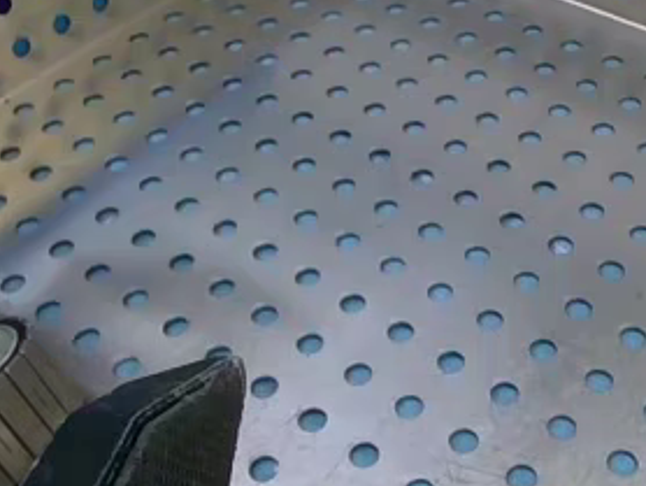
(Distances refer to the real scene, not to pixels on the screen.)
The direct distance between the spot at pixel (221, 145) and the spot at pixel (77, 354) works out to 7.5 centimetres.
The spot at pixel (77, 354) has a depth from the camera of 22.3 centimetres.
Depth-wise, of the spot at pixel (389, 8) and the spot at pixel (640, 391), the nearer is the spot at pixel (640, 391).
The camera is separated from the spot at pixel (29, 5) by 28.9 centimetres.
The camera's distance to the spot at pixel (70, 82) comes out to 29.7 centimetres.
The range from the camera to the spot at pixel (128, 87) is 29.2 centimetres.
